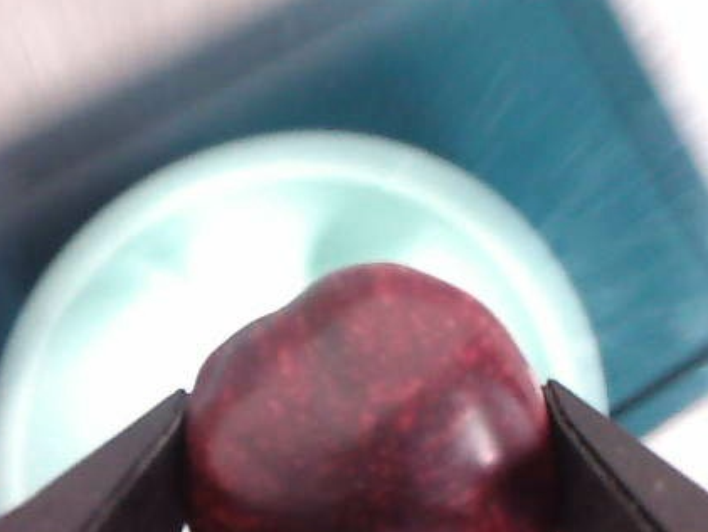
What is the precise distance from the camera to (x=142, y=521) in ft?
0.322

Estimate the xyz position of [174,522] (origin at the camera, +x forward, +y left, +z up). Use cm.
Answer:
(10.9, 2.5, -3.5)

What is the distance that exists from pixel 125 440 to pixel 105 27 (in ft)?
0.525

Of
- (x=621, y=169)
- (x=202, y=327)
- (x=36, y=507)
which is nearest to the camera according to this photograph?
(x=36, y=507)

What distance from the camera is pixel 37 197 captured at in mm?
221

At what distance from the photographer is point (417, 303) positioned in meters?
0.105

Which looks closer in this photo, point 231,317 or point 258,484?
point 258,484

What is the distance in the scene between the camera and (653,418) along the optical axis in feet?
0.783

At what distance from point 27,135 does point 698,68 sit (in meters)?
0.212

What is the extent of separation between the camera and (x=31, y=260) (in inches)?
8.68

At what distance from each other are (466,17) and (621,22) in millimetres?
52

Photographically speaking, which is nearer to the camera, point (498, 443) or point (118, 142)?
point (498, 443)

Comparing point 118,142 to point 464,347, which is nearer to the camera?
point 464,347

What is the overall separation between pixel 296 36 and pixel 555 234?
0.102m

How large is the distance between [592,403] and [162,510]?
0.539ft

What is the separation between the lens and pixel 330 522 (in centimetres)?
9.3

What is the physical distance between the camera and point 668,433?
24.4 centimetres

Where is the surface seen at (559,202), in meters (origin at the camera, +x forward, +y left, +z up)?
(0.239, -0.065, 0.020)

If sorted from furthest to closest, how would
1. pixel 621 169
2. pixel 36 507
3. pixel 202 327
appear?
pixel 621 169 > pixel 202 327 > pixel 36 507

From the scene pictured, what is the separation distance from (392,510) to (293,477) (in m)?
0.013

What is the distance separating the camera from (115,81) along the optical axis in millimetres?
225

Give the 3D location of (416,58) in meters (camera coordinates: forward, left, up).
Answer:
(0.235, -0.019, 0.065)

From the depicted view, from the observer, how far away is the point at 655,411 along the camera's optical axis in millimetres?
238
